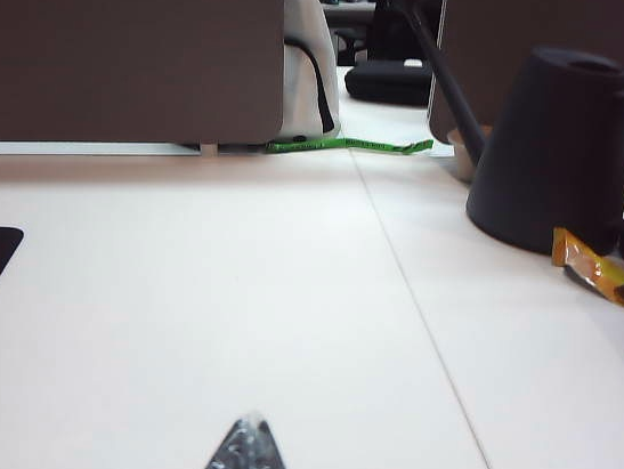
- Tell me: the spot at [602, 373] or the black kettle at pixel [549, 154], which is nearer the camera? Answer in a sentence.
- Out of the spot at [602, 373] and the black kettle at pixel [549, 154], closest to the camera is the spot at [602, 373].
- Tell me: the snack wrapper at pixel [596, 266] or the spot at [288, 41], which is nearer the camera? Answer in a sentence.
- Out of the snack wrapper at pixel [596, 266] and the spot at [288, 41], closest to the camera is the snack wrapper at pixel [596, 266].
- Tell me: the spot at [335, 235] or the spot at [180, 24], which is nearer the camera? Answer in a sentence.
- Out of the spot at [335, 235] and the spot at [180, 24], closest to the camera is the spot at [335, 235].
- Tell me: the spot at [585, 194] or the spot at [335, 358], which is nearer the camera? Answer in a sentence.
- Out of the spot at [585, 194] and the spot at [335, 358], closest to the camera is the spot at [335, 358].
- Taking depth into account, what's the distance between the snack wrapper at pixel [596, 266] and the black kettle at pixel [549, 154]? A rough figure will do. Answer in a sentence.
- The segment joining the snack wrapper at pixel [596, 266] and the black kettle at pixel [549, 154] has a length of 10 cm.
